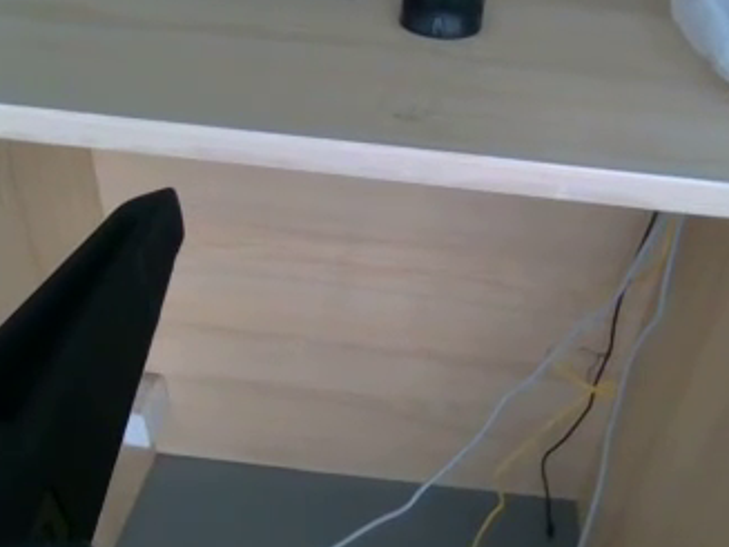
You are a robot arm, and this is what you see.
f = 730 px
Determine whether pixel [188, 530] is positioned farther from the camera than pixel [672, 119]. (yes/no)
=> Yes.
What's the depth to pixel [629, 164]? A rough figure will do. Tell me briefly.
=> About 0.31 m.
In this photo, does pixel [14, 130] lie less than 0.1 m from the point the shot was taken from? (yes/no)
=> No.
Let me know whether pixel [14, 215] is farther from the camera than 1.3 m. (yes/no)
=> No.
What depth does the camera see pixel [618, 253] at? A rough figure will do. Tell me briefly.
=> Around 0.87 m.
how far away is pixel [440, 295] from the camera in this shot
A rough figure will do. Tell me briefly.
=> Around 0.97 m.
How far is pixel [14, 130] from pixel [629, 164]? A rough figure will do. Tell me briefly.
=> They're about 0.28 m apart.
